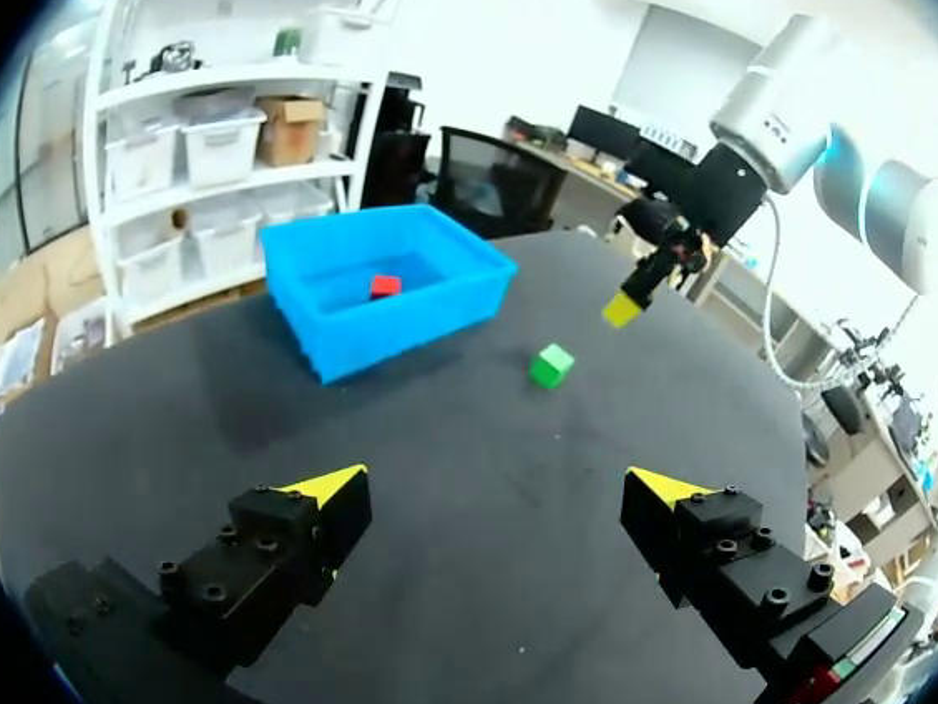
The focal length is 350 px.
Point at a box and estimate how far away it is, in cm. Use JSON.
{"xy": [341, 337], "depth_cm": 24.7}
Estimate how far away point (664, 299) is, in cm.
66.7
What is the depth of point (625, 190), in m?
2.246
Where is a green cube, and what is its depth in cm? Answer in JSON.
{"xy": [552, 366], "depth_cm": 33.8}
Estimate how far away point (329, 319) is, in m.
0.225
